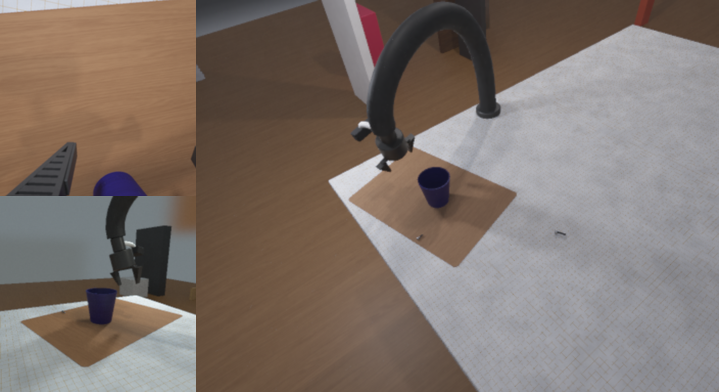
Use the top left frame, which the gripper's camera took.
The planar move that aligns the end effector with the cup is 0.4 cm to the left and 9.5 cm down.
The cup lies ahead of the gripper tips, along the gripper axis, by 3.4 cm.
